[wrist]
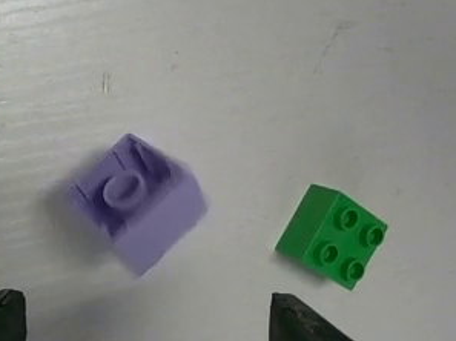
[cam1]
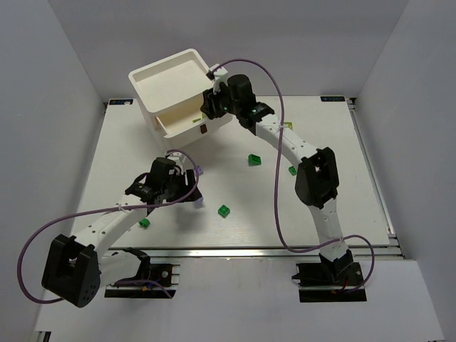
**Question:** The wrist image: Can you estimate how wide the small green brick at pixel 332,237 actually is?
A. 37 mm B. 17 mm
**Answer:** A

